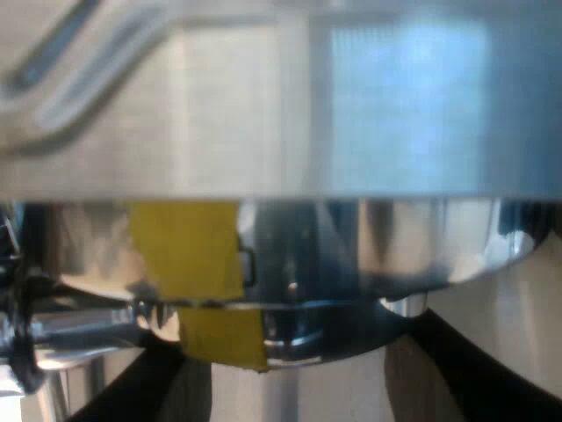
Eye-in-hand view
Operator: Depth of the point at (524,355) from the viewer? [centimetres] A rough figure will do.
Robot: 18 cm
